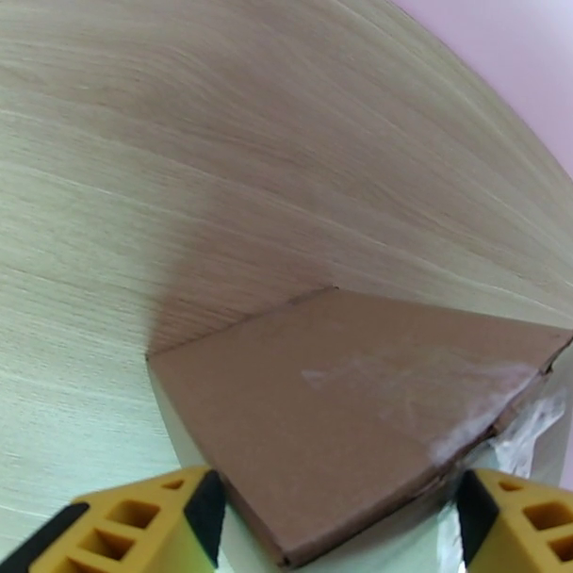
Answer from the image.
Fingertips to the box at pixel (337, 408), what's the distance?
1.1 inches
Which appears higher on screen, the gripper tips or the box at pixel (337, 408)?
the box at pixel (337, 408)
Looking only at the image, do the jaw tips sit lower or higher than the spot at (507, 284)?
lower
